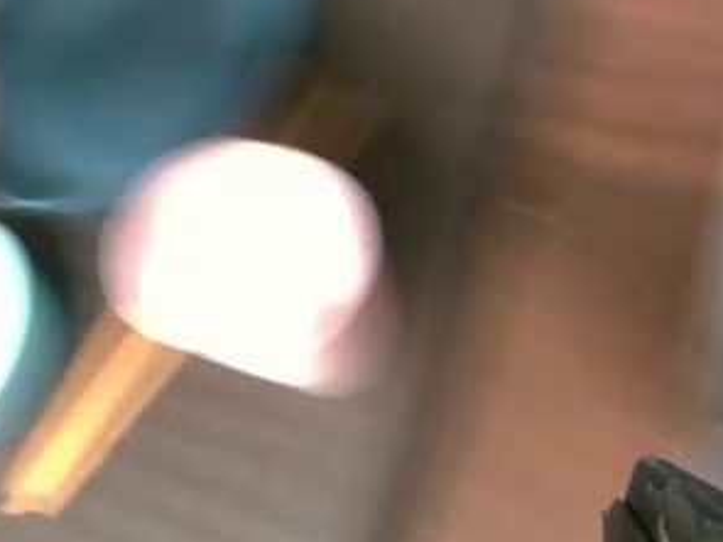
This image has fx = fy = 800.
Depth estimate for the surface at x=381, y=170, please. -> 36 centimeters
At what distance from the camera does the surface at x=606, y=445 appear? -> 30 centimeters
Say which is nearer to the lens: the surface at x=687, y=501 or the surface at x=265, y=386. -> The surface at x=687, y=501
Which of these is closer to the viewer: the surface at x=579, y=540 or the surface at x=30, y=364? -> The surface at x=579, y=540
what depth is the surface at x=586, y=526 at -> 29 centimeters
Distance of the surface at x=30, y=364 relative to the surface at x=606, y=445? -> 24 centimeters
